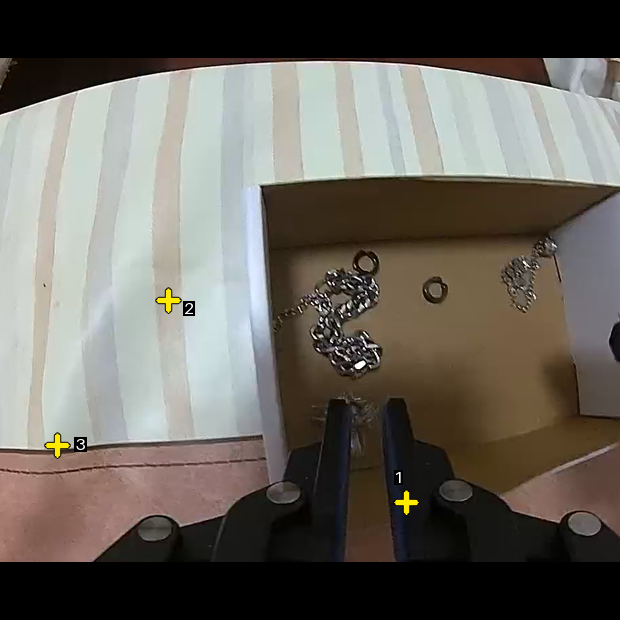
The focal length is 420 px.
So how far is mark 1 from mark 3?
186 mm.
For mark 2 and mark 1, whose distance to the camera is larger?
Mark 2.
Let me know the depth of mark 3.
180 mm.
